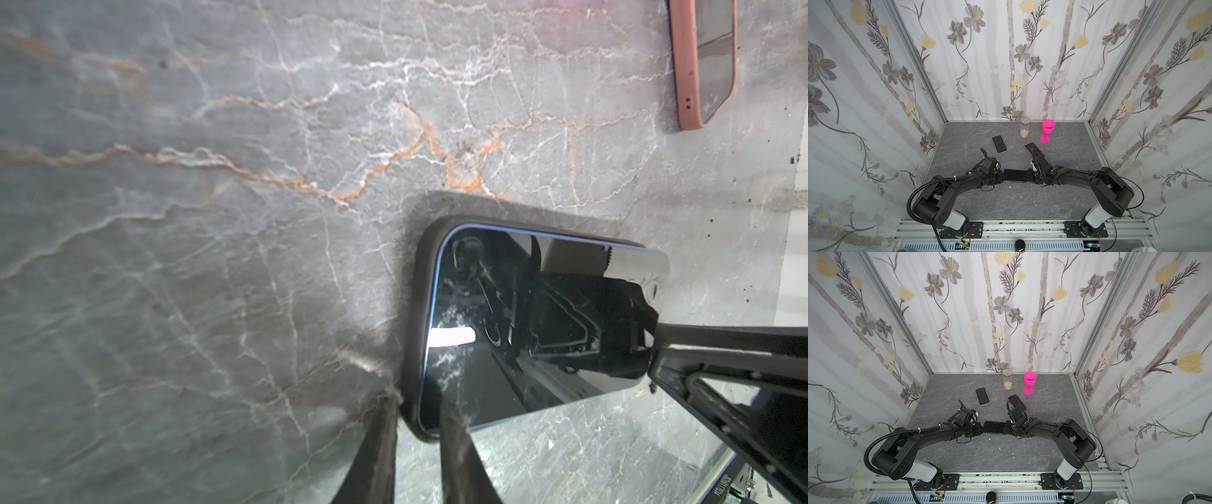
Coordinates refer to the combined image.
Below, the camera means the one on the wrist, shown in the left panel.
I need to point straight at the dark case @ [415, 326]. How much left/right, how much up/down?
0.2 cm right; 2.3 cm up
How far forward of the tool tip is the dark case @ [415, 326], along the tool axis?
1.2 cm
